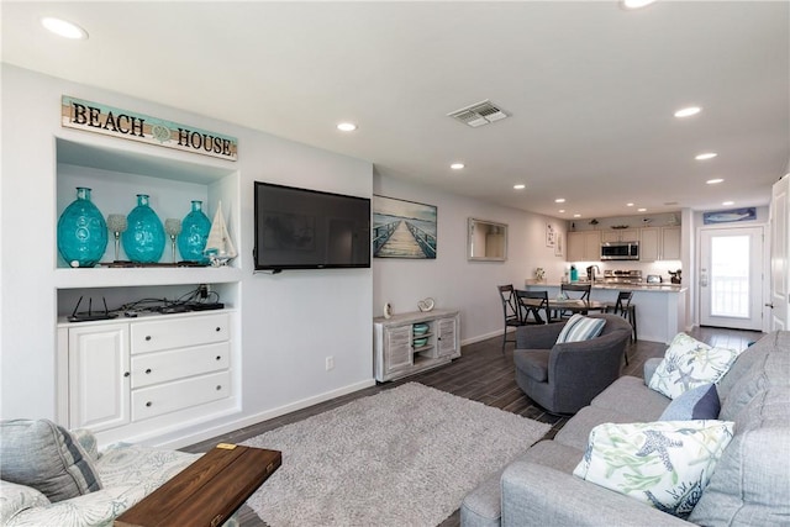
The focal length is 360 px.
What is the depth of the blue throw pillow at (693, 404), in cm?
146.4
